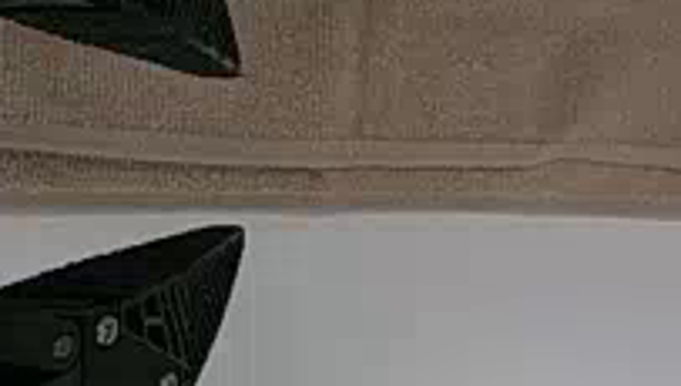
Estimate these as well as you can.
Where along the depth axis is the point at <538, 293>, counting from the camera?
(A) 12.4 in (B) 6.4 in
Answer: (A)
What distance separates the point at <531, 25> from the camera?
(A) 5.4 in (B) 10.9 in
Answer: (B)
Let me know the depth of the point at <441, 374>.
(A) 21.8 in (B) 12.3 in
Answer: (B)
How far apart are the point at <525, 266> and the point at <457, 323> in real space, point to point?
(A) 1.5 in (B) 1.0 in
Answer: (A)
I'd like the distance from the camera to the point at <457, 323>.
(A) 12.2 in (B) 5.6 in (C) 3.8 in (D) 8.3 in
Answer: (A)
